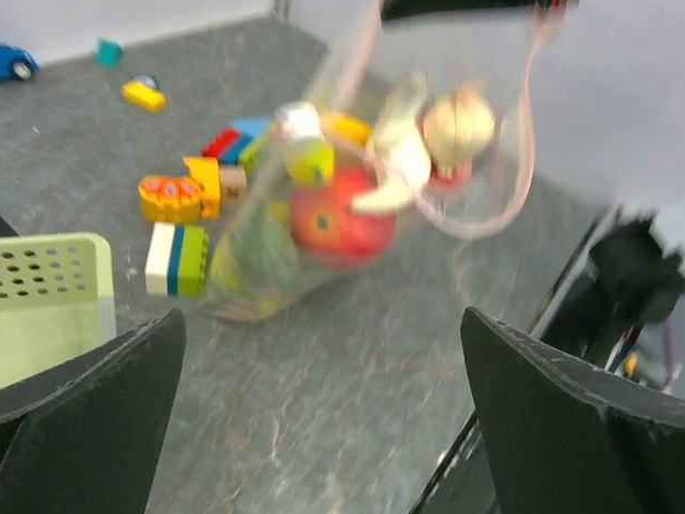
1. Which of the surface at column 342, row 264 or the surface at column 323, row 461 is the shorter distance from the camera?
the surface at column 342, row 264
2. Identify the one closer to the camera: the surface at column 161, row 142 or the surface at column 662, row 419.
the surface at column 662, row 419
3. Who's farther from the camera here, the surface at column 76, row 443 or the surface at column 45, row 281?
the surface at column 45, row 281
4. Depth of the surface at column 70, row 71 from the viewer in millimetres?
about 644 millimetres
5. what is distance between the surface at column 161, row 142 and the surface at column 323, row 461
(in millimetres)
about 429 millimetres
